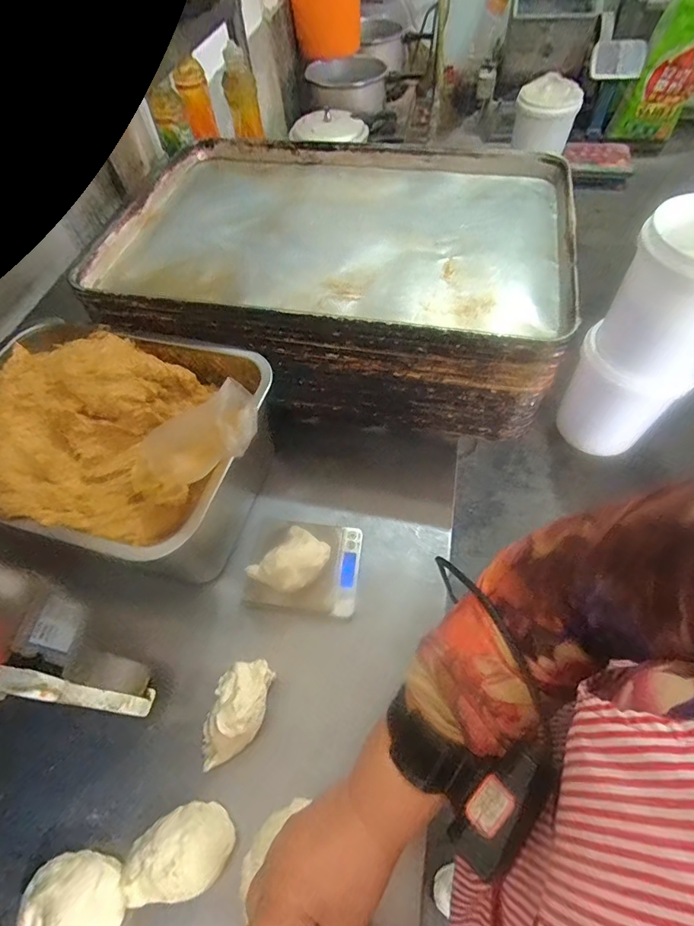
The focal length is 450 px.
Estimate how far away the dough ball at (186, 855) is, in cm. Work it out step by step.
Opposite edges: (124, 894), (233, 823)
True size ≈ 10.9 cm
Size in pixels = √((233 − 124)² + (894 − 823)²) = 130 px
Depth = focal length × true size / size in pixels = 450 × 10.9 / 130 = 37.7 cm
